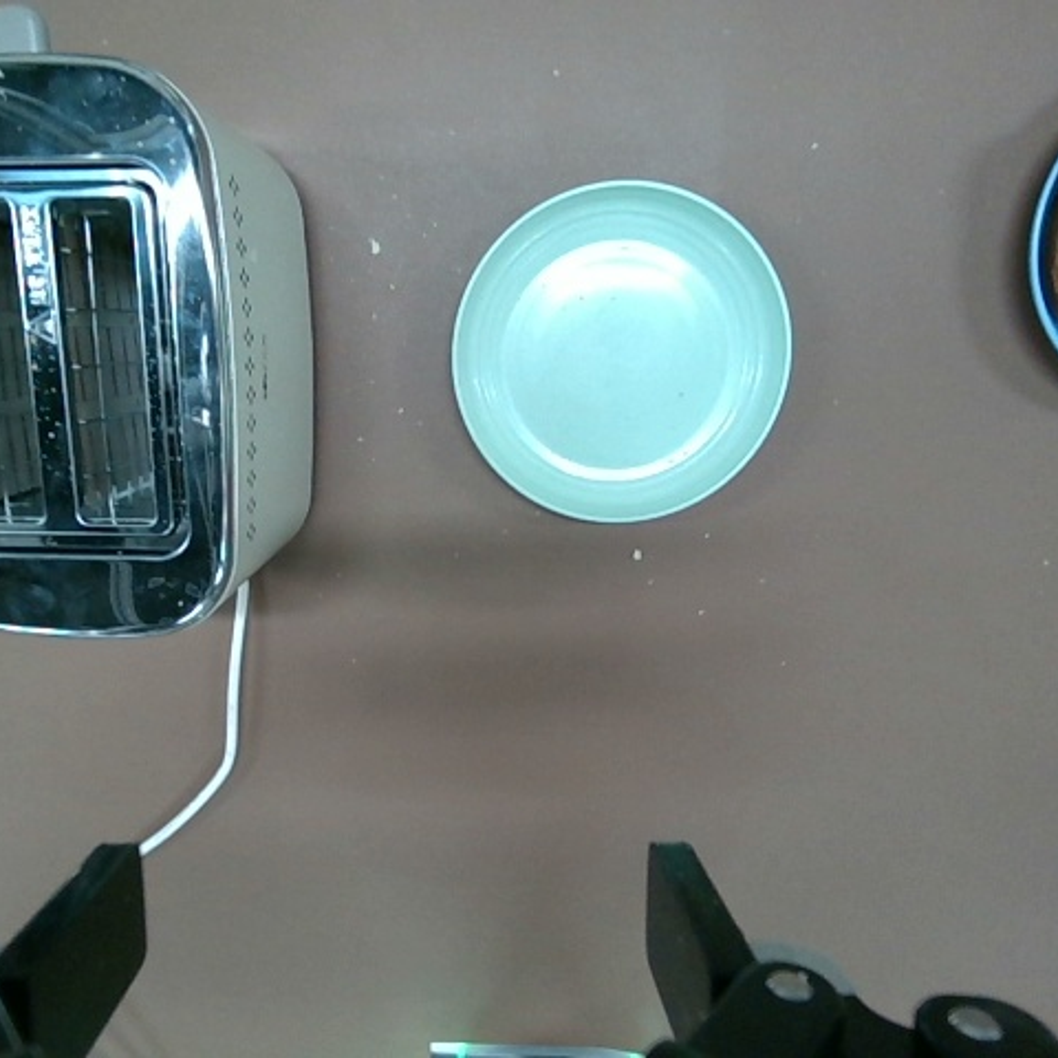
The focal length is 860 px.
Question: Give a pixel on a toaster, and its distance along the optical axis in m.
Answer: (71, 375), 0.373 metres

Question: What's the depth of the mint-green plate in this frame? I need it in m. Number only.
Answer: 0.520

